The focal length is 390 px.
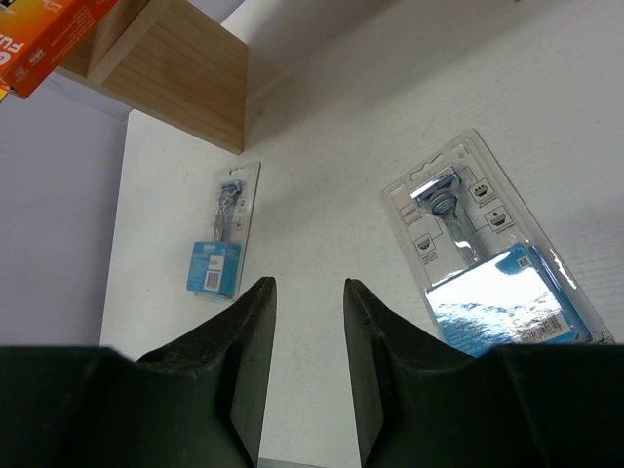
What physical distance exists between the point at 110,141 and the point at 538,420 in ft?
3.435

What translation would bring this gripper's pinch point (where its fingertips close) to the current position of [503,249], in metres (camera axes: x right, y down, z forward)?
(0.148, -0.006, 0.136)

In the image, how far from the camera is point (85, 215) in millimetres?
833

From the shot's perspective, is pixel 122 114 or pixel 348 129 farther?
pixel 122 114

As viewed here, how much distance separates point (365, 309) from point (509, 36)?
328 mm

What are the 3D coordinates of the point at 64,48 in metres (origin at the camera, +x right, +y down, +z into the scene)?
(-0.178, -0.134, 0.276)

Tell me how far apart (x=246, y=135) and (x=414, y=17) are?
27.4 centimetres

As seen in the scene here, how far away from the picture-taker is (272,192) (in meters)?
0.489

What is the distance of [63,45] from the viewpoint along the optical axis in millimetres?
274

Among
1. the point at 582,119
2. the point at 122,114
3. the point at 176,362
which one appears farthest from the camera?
the point at 122,114

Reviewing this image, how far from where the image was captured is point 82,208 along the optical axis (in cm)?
83.2

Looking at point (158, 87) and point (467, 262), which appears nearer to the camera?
point (467, 262)

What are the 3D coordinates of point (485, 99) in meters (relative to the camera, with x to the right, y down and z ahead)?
(0.150, -0.114, 0.326)

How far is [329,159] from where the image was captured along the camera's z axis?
1.431 ft

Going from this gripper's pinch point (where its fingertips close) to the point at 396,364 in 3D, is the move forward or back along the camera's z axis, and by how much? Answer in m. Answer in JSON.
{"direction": "back", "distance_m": 0.083}

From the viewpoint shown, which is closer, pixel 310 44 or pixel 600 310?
pixel 600 310

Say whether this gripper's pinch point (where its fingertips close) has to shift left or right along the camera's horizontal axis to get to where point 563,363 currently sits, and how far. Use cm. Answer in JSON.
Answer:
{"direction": "right", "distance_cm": 2.4}

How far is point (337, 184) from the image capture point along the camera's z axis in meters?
0.418

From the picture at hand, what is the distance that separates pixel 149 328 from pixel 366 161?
45.5cm

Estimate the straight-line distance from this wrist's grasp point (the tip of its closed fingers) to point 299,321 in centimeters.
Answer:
27.1

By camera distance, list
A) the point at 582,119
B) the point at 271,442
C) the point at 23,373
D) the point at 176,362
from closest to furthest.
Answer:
the point at 23,373 → the point at 176,362 → the point at 582,119 → the point at 271,442

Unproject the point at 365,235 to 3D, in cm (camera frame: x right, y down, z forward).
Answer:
(5.4, 0.3, 37.8)

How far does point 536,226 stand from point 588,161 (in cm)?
5.6

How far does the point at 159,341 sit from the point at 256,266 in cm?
24.2

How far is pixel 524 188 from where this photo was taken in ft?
0.948

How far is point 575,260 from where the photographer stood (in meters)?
0.256

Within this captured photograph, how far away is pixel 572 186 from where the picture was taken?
0.878 feet
